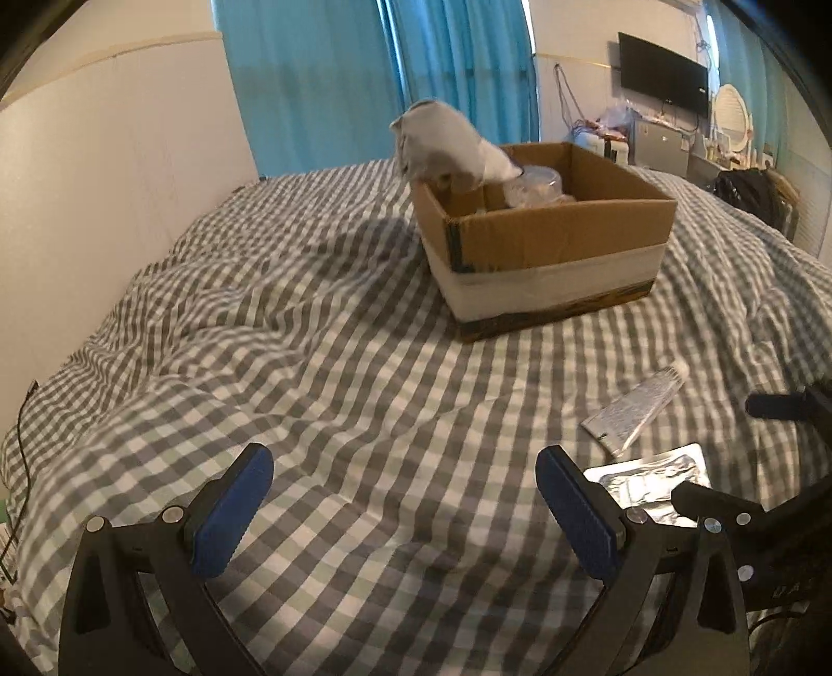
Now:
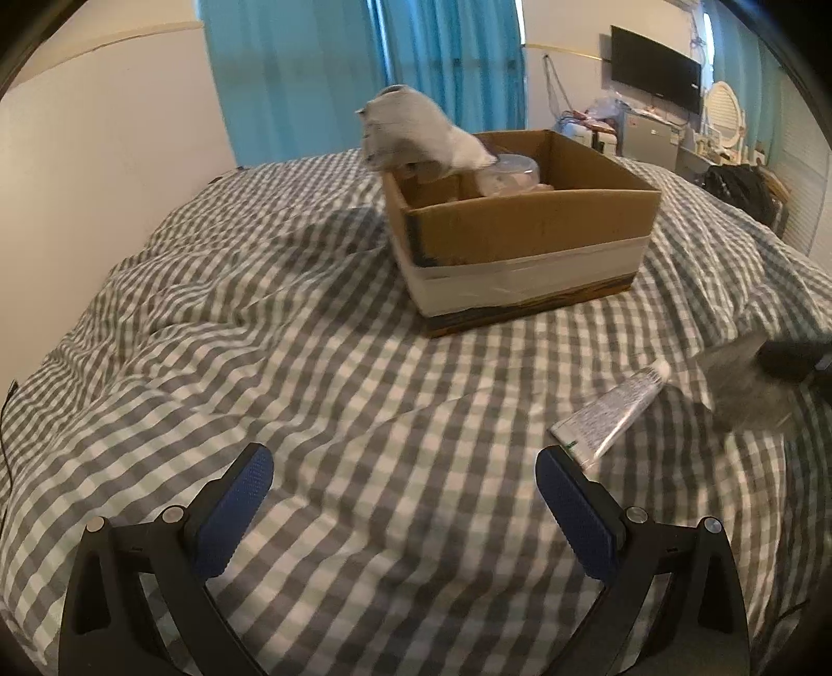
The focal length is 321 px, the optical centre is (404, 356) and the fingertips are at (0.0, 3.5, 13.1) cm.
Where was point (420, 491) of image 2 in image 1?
[465, 484]
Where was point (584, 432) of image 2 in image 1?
[612, 425]
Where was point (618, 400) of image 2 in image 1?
[641, 396]
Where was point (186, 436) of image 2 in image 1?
[229, 433]
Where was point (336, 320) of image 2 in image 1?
[374, 325]
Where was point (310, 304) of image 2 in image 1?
[347, 309]
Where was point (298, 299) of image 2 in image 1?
[335, 304]
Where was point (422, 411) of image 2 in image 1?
[462, 410]
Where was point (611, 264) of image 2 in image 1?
[631, 272]
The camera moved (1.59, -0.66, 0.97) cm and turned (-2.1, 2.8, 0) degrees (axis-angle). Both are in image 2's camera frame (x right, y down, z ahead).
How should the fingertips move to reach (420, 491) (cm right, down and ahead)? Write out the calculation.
In image 1: (465, 484)
Lens distortion: too large to triangulate
Depth by eye ≈ 15.2 cm
Right of the camera ≈ 0.8 cm
Down from the camera ≈ 6.9 cm
Offset = (right, down, depth) - fingertips = (0.8, 6.9, 15.2) - (0.0, 3.5, 13.1) = (0.8, 3.4, 2.1) cm
If I closed now, would that point be between the fingertips? no
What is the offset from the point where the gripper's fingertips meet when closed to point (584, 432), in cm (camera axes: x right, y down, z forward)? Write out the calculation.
In image 1: (612, 425)
Lens distortion: too large to triangulate
Depth by eye ≈ 15.7 cm
Right of the camera ≈ 10.1 cm
Down from the camera ≈ 4.3 cm
Offset = (right, down, depth) - fingertips = (10.1, 4.3, 15.7) - (0.0, 3.5, 13.1) = (10.1, 0.8, 2.6) cm
If I closed now, would that point be between the fingertips? no
